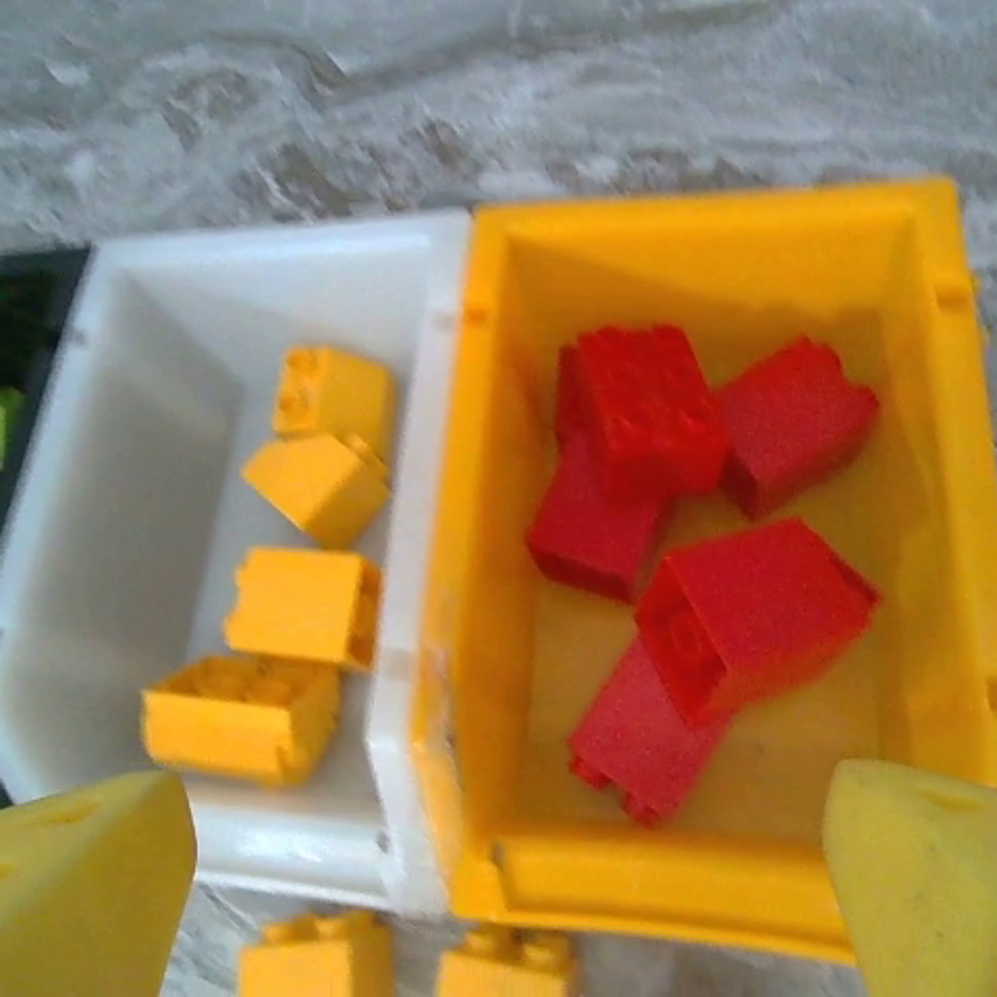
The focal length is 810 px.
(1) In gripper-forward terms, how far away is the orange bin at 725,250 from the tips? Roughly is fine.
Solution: The orange bin at 725,250: 15 centimeters.
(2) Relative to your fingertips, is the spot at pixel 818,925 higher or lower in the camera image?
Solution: In the camera image, the spot at pixel 818,925 appears lower than the fingertips.
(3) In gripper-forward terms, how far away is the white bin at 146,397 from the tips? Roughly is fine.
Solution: The white bin at 146,397: 18 centimeters.
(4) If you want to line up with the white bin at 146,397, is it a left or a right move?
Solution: For the white bin at 146,397, it's left.
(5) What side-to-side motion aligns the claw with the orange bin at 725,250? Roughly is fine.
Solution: Something like 6 centimeters to the right.
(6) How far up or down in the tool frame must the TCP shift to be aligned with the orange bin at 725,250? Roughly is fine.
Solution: It's 4 centimeters up.
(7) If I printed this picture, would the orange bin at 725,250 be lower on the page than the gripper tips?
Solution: No.
